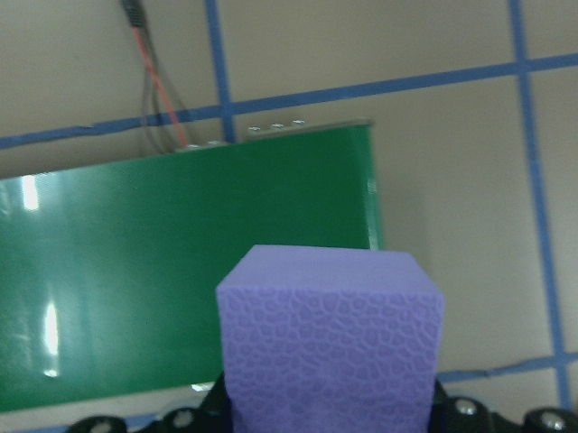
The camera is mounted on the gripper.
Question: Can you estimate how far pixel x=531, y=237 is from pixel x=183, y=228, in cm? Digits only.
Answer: 27

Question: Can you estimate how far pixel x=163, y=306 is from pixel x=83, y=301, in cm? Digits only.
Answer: 5

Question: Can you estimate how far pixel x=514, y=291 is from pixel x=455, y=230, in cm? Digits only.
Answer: 7

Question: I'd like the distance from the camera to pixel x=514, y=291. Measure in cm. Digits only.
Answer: 33

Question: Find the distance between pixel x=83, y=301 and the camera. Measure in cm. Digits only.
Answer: 26

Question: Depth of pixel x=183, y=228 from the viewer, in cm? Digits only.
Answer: 26

